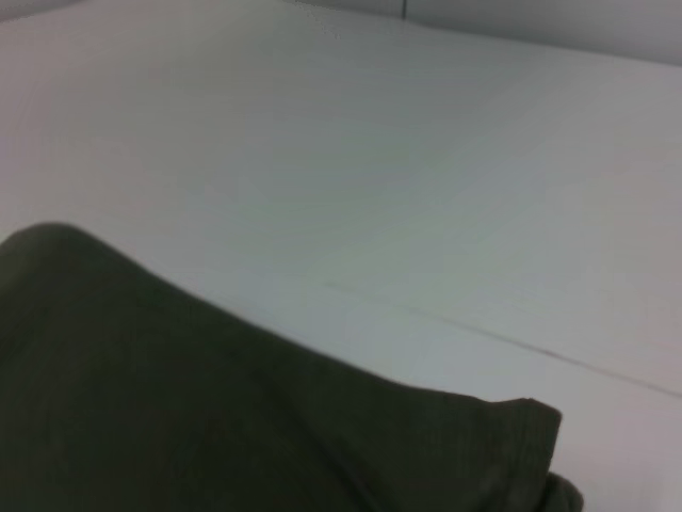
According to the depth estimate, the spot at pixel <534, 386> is 295 millimeters from the camera.
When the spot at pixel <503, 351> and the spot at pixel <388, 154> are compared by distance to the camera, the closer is the spot at pixel <503, 351>.
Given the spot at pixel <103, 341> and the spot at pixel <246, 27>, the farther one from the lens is the spot at pixel <246, 27>.
